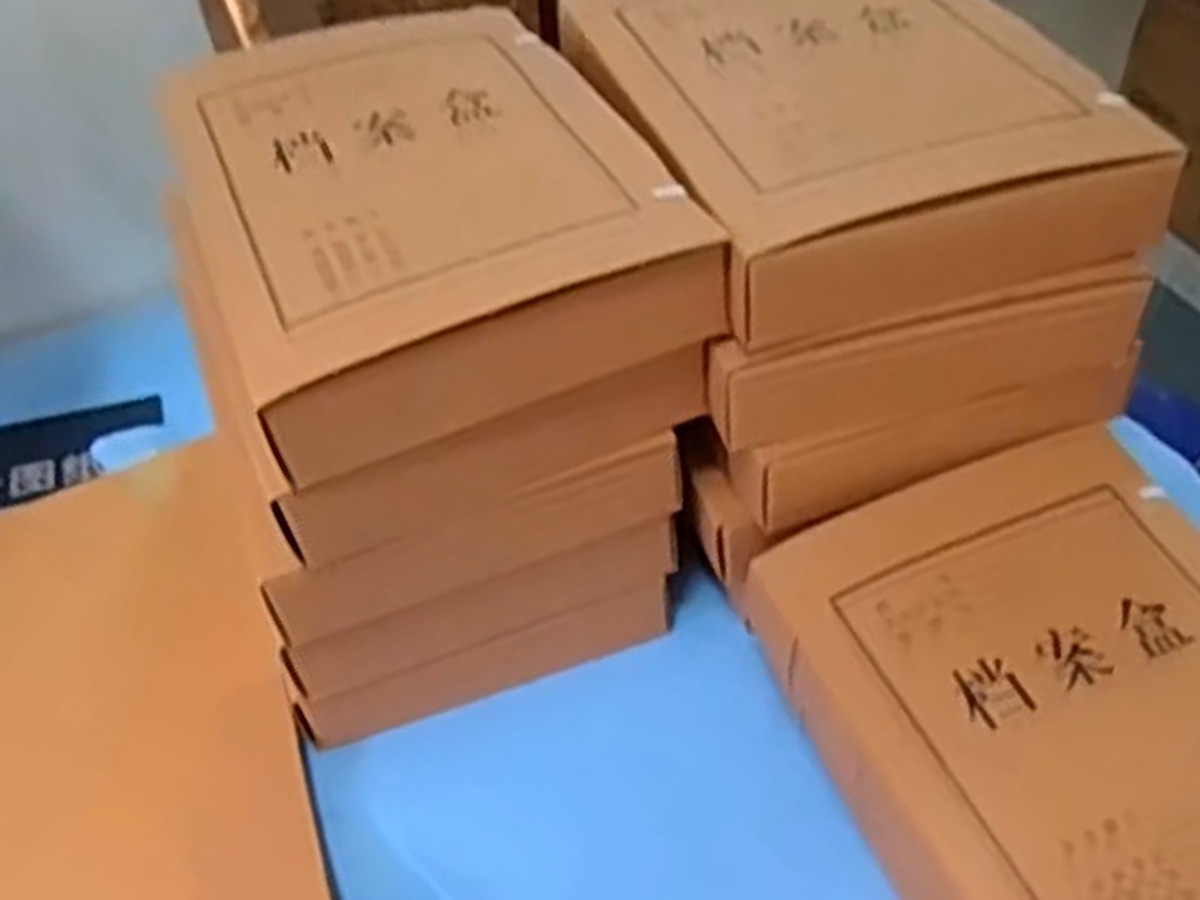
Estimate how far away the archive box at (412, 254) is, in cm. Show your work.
Edges: (240, 382), (720, 228)
Actual span ≈ 25.9 cm
Span in the image = √((720 − 240)² + (382 − 228)²) = 504 px
Focal length ≈ 1210 px
Distance = focal length × actual span ÷ span in the image = 1210 × 25.9 ÷ 504 = 62.2 cm
